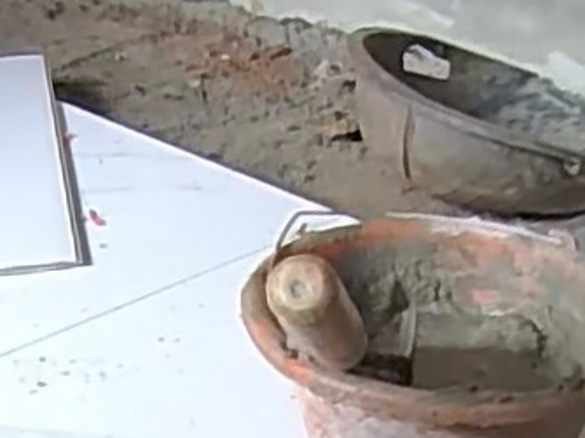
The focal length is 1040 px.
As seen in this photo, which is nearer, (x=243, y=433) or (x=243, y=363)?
(x=243, y=433)

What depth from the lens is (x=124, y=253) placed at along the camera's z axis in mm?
1176

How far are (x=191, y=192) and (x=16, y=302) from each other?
13.44 inches

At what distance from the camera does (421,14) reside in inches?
76.68

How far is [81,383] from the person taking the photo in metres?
0.93

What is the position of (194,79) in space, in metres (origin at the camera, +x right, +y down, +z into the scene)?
(-0.196, -0.280, 2.090)

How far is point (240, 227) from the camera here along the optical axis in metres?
1.20

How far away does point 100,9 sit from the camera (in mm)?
2872

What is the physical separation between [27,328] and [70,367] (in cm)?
9.2

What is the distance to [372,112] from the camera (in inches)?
52.74

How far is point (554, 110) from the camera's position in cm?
166.8

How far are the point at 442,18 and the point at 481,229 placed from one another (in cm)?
115.6

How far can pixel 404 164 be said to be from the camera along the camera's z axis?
4.378 feet

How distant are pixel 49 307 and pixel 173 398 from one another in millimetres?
217

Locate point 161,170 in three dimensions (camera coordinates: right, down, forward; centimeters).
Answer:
(-18.1, -6.7, 143.3)

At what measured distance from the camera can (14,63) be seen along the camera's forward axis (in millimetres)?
1975

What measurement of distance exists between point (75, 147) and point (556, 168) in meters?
0.70

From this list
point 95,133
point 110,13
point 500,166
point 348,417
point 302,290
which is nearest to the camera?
point 302,290

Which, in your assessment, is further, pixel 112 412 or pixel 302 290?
pixel 112 412

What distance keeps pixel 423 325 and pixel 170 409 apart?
0.775 feet

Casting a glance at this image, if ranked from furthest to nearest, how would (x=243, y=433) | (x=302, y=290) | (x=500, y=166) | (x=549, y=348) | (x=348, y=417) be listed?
(x=500, y=166)
(x=243, y=433)
(x=549, y=348)
(x=348, y=417)
(x=302, y=290)

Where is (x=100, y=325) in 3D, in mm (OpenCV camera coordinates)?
(-188, 104, 1011)
